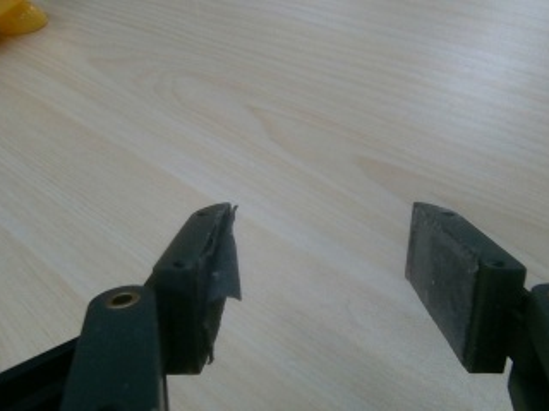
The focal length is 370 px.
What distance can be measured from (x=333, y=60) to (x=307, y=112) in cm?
5.4

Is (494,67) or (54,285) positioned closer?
(54,285)

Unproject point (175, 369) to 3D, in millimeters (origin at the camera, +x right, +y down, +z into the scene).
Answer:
(-19, 32, 73)

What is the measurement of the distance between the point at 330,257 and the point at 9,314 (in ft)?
0.537

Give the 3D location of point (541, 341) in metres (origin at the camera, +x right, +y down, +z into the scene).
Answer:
(0.044, 0.023, 0.060)

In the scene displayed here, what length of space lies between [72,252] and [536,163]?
0.837 feet

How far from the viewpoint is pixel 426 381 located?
0.480 ft

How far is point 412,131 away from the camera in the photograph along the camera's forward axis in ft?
0.717

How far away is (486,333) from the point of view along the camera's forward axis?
72mm

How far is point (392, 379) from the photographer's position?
14.8 centimetres

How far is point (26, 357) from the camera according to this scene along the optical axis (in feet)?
0.583

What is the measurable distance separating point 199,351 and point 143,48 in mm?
297

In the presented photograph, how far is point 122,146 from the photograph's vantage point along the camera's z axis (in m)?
0.247

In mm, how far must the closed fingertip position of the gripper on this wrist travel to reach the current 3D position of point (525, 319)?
58

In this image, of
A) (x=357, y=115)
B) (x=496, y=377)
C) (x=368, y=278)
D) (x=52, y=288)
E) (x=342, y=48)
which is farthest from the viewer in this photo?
(x=342, y=48)

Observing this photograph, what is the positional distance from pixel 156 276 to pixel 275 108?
0.192 metres

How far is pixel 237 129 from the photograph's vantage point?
24.0 cm

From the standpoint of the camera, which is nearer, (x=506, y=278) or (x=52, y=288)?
(x=506, y=278)

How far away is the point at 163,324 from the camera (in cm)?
7.1

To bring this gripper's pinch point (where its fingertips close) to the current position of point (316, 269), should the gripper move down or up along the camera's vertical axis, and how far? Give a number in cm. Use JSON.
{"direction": "down", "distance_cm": 2.5}

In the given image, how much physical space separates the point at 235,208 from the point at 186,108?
0.096 m

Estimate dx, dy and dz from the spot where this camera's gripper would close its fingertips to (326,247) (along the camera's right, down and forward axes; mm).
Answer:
(13, 14, 73)

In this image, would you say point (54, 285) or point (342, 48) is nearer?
point (54, 285)

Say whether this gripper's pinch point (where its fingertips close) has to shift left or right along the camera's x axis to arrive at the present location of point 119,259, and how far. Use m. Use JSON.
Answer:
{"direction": "left", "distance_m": 0.095}

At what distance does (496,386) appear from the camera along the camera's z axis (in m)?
0.141

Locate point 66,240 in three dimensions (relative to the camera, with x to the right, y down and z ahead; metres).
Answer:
(-0.116, 0.020, 0.211)

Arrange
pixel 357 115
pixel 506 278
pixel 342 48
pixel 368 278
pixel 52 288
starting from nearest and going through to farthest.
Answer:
pixel 506 278 < pixel 368 278 < pixel 52 288 < pixel 357 115 < pixel 342 48
